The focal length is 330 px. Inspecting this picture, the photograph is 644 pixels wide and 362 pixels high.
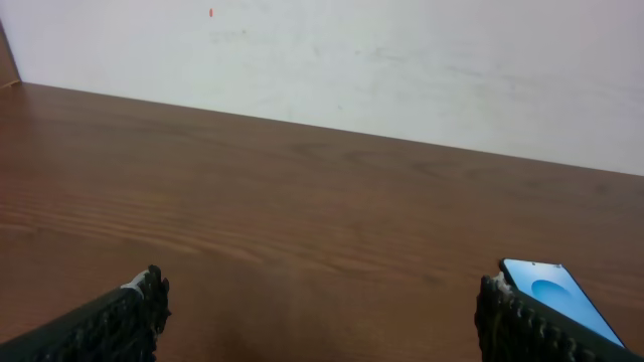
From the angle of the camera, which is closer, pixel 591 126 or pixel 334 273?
pixel 334 273

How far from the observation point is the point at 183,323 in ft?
0.831

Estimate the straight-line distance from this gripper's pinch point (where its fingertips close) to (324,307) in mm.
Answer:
203

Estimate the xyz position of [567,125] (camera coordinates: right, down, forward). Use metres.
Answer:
(0.451, -0.104, 0.603)

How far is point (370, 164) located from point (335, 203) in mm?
132

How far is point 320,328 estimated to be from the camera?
267 mm

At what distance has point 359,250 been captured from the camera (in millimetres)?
350

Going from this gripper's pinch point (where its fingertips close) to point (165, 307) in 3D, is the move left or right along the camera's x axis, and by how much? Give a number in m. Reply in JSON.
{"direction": "left", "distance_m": 0.046}

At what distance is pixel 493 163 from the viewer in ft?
1.943

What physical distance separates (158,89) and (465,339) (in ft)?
2.003

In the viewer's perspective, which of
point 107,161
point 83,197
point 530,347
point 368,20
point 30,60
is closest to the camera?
point 530,347

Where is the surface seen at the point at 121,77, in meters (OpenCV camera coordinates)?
(-0.368, -0.187, 0.585)

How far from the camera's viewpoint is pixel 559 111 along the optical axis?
58.9cm

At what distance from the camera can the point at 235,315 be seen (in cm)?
26.6

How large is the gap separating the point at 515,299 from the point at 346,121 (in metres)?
0.551

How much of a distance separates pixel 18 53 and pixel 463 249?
2.572 ft

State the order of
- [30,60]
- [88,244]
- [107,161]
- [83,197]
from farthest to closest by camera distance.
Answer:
1. [30,60]
2. [107,161]
3. [83,197]
4. [88,244]

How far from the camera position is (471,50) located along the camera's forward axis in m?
0.540

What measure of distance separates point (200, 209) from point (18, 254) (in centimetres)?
15.7

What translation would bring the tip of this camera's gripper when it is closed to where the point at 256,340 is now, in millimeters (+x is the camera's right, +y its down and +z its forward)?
(-52, 89, 155)

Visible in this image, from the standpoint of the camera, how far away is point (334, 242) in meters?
0.355

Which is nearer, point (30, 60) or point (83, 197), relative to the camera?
point (83, 197)

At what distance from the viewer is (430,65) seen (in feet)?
1.820

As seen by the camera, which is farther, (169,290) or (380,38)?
(380,38)

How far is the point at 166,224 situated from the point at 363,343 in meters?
0.229

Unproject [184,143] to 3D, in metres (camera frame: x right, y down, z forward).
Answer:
(-0.211, -0.057, 0.491)

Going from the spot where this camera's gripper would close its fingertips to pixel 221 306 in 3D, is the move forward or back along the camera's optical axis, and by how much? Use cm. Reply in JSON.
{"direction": "forward", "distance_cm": 17.6}
